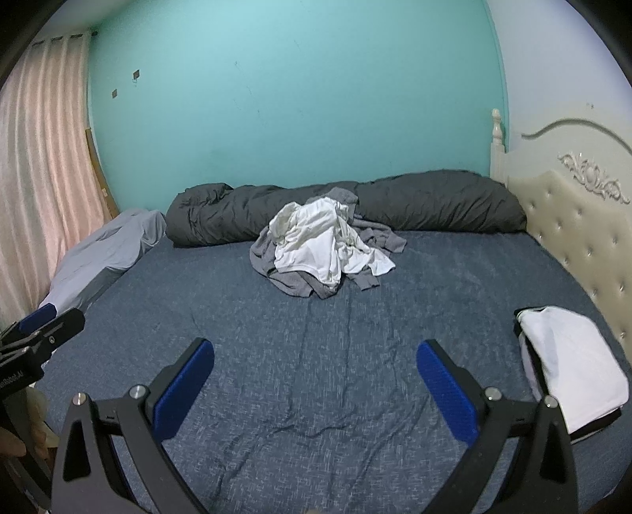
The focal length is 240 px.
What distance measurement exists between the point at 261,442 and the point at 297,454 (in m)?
0.08

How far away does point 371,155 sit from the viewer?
1135 millimetres

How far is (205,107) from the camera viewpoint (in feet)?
3.46

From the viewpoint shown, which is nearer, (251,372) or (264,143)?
(251,372)

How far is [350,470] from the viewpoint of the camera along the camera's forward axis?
0.31 metres

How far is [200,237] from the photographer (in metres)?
1.04

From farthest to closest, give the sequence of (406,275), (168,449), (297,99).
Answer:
(297,99) → (406,275) → (168,449)

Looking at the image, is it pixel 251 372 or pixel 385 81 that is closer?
pixel 251 372

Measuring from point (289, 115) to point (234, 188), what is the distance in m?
0.53

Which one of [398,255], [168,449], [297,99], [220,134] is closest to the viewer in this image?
[168,449]

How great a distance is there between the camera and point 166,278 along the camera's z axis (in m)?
0.89

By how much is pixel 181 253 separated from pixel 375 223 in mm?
909

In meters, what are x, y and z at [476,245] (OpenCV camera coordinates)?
(0.634, -0.103, 0.805)

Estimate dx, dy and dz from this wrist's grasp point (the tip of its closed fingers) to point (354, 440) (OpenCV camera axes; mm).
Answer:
(69, 277, 237)

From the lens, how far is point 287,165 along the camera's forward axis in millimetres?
1220

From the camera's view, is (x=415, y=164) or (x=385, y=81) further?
(x=415, y=164)

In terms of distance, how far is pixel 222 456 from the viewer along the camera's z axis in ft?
1.11

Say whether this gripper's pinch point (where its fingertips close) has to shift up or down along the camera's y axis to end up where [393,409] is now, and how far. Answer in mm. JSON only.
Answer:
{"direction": "down", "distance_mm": 234}

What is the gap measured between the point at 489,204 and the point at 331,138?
2.706 feet

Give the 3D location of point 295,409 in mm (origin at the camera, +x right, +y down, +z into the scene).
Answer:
(-42, 281, 434)

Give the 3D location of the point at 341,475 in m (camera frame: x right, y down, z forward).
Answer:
(0.043, 0.354, 0.309)

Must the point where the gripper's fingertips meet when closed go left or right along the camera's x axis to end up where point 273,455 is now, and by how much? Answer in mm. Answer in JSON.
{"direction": "left", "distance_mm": 82}

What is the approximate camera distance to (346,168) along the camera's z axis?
119.1 centimetres

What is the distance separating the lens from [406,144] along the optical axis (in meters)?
1.07

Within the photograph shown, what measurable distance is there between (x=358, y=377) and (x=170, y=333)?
1.834 ft

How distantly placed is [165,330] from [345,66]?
1.38 metres

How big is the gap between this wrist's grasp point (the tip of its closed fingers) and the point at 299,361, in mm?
440
